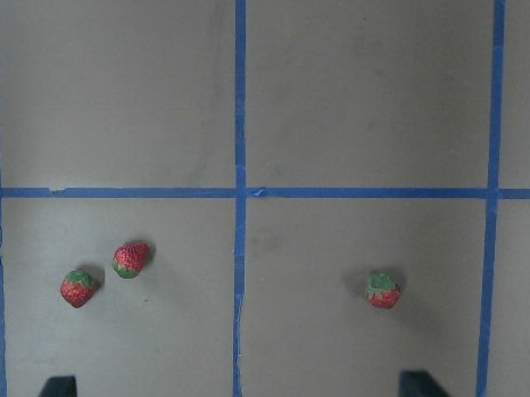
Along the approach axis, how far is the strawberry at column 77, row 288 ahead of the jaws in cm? Close to 33.6 centimetres.
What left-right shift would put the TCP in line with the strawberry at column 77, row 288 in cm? It's 12.7 centimetres left.
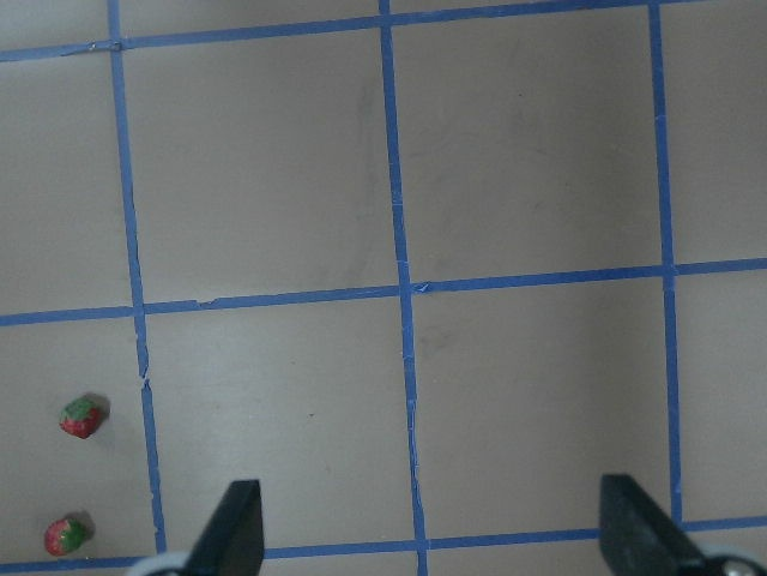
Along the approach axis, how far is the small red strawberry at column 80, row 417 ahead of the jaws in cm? Close to 32.4 centimetres.
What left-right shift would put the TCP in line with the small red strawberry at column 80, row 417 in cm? It's 28.7 centimetres left.
